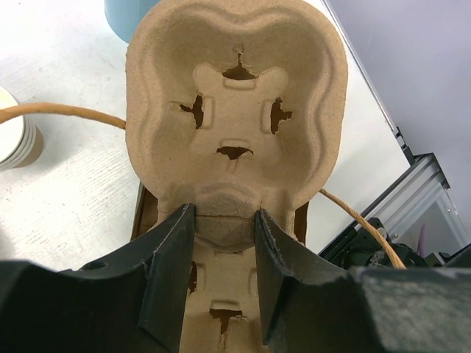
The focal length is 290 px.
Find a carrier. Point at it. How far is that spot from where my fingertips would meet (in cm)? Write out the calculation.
Where the fingertips would meet: at (224, 213), depth ~ 14.9 cm
Carrier: at (235, 110), depth ~ 17.6 cm
Ahead = object depth - fingertip depth = 17.6 - 14.9 = 2.7 cm
Right of the fingertips ~ 0.6 cm
Down from the fingertips ~ -5.9 cm
Total distance = sqrt(ahead**2 + right**2 + down**2) = sqrt(2.7**2 + 0.6**2 + (-5.9)**2) = 6.5 cm
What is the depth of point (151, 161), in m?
0.15
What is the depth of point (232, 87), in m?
0.17
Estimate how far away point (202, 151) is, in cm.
17.3
